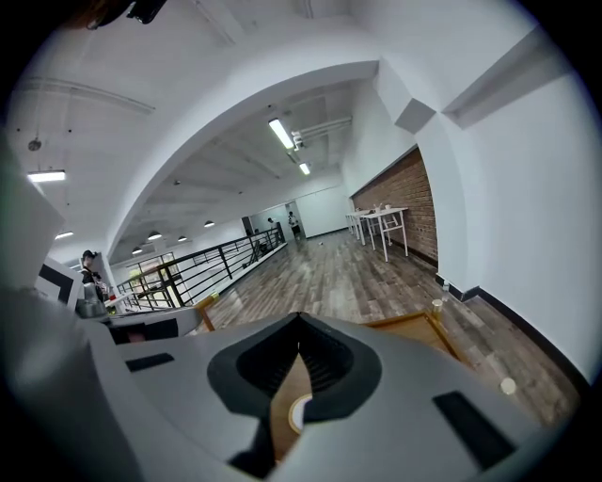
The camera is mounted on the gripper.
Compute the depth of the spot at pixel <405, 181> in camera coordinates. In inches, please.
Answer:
That's 63.9 inches.
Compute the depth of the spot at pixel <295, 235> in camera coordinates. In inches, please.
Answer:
That's 215.4 inches.
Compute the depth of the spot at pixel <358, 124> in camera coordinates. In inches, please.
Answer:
That's 82.9 inches.
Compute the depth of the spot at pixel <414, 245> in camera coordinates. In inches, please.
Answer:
That's 72.2 inches.
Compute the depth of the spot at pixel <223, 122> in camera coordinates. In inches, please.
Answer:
That's 40.7 inches.
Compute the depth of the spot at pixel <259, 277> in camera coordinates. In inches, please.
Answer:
That's 126.3 inches.
